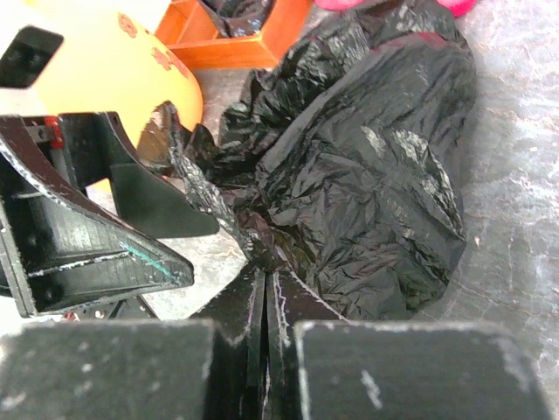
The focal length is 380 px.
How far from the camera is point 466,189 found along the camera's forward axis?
0.914 feet

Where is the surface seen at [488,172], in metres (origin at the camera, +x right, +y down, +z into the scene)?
(0.151, -0.027, 0.275)

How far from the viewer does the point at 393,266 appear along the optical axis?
0.788 ft

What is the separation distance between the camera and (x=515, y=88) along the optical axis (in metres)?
0.286

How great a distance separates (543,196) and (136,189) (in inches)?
10.41

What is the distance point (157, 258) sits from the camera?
0.192 meters

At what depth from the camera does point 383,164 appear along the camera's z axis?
0.245 m

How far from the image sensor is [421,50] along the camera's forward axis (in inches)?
10.06

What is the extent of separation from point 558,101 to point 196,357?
32.2 centimetres

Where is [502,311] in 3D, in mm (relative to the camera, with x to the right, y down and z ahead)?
(141, 64, 240)

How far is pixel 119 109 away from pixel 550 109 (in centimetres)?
39.3

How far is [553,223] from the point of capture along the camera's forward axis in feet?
0.792

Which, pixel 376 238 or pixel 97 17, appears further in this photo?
pixel 97 17

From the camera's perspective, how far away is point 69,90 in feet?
1.199

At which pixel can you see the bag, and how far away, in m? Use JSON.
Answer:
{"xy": [365, 175], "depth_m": 0.245}

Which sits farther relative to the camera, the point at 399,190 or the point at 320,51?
the point at 320,51

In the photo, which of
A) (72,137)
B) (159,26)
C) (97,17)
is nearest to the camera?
(72,137)

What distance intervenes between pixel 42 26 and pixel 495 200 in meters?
0.306
